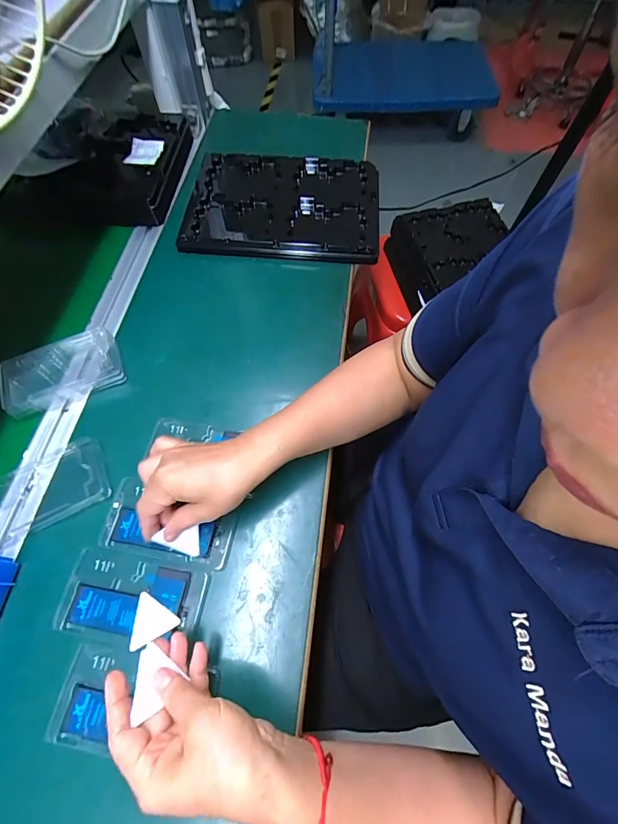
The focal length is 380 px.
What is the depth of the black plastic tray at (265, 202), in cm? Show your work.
Edges: (188, 201), (379, 213)
Real size ≈ 30.1 cm
Size in the image = √((379 − 188)² + (213 − 201)²) = 191 px
Distance from the camera = focal length × real size ÷ size in the image = 380 × 30.1 ÷ 191 = 59.9 cm
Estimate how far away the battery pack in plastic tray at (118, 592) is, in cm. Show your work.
Edges: (68, 583), (198, 617)
Real size ≈ 12.8 cm
Size in the image = √((198 − 68)² + (617 − 583)²) = 134 px
Distance from the camera = focal length × real size ÷ size in the image = 380 × 12.8 ÷ 134 = 36.3 cm
